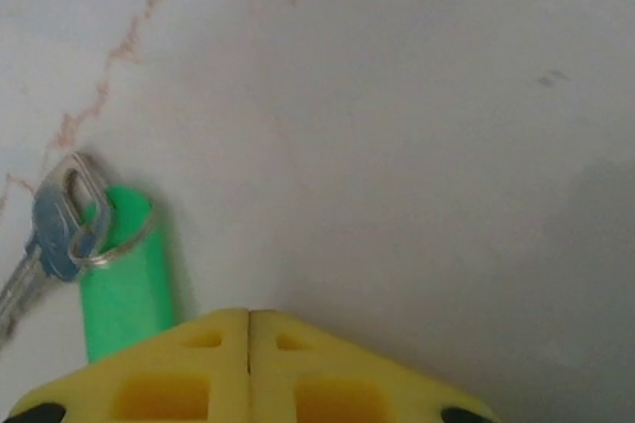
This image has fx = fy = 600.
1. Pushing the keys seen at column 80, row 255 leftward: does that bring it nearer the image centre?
no
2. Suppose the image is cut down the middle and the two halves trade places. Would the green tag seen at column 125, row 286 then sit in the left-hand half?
no
